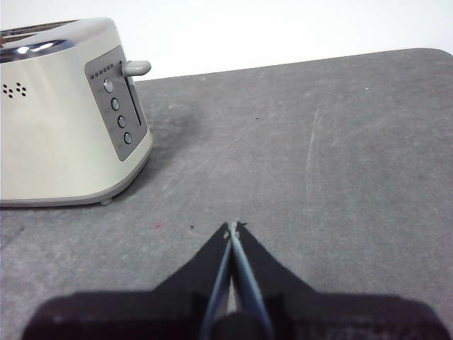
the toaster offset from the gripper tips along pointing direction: 202 mm
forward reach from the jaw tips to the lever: 264 mm
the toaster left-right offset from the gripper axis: left 153 mm
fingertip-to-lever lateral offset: left 102 mm
